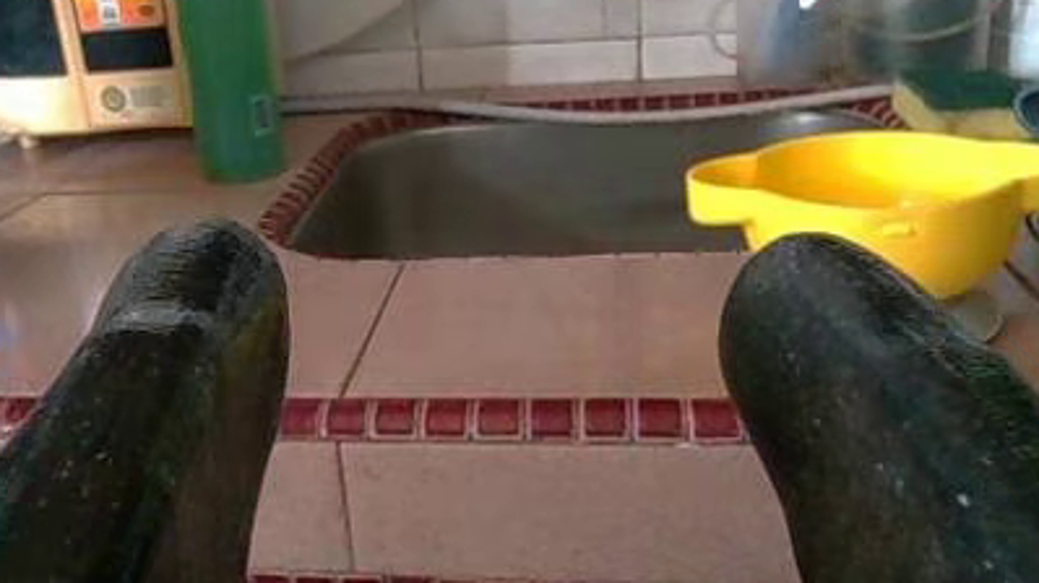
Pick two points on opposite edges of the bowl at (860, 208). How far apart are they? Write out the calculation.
True size ≈ 12.1 cm
Edge pixels: (689, 191), (1021, 224)
Apparent size = sqrt((1021 - 689)^2 + (224 - 191)^2) = 334 px
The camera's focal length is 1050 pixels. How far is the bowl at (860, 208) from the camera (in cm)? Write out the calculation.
Depth = focal length * true size / apparent size = 1050 * 12.1 / 334 = 38.0 cm
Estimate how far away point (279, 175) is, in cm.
71.4
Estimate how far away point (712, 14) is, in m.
0.875
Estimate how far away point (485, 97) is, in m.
0.893
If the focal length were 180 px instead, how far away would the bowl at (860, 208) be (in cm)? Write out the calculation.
Depth = focal length * true size / apparent size = 180 * 12.1 / 334 = 6.5 cm
